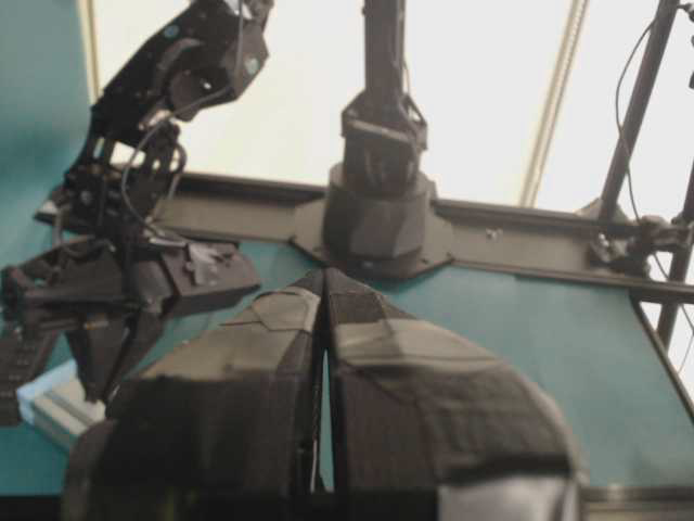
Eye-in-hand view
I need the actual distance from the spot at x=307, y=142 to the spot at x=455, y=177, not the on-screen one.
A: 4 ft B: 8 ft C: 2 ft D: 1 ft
D
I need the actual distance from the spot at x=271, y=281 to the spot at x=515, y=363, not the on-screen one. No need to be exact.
1 ft
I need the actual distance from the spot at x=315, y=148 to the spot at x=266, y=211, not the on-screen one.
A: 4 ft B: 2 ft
B
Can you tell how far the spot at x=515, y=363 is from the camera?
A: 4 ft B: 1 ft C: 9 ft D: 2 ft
D
